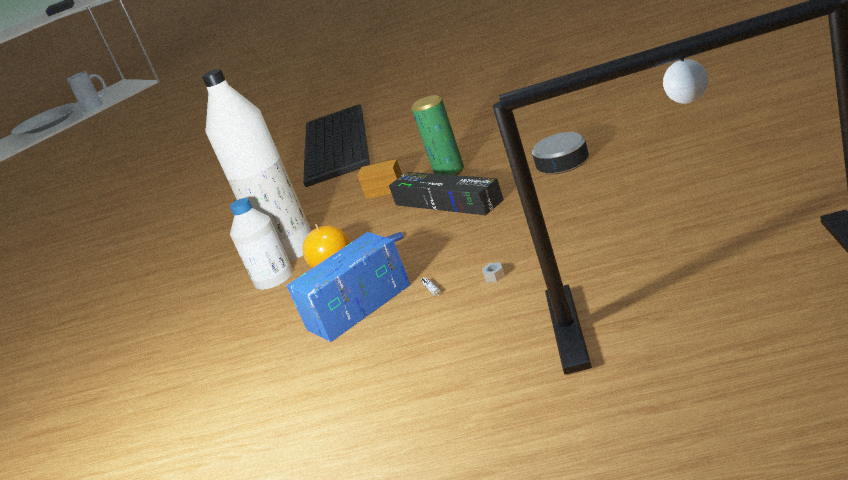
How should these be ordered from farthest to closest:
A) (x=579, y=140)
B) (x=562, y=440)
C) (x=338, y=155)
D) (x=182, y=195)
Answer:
(x=182, y=195) > (x=338, y=155) > (x=579, y=140) > (x=562, y=440)

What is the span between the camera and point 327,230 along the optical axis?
1.303 m

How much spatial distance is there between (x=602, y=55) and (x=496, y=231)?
68.0cm

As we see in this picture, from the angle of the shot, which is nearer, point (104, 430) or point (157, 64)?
point (104, 430)

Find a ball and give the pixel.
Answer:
[685, 81]

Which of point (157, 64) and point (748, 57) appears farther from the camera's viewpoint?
point (157, 64)

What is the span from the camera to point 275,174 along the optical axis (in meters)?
1.357

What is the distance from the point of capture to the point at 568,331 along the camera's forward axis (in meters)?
0.986

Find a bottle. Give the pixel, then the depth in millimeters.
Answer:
(253, 161), 1331 millimeters

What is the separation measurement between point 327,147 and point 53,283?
57.8cm

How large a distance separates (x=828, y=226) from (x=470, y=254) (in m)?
0.459

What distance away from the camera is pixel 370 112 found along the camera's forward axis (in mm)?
1946

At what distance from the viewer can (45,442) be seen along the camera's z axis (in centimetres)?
115.9

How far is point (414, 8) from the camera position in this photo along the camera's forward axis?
271.1 centimetres

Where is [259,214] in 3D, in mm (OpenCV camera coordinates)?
(-246, -38, 1322)

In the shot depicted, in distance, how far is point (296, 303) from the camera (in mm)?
1171

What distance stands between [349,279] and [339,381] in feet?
0.480

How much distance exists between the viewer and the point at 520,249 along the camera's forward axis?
1.205 m

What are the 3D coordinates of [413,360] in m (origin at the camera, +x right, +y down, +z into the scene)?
(-0.013, 0.143, 1.054)
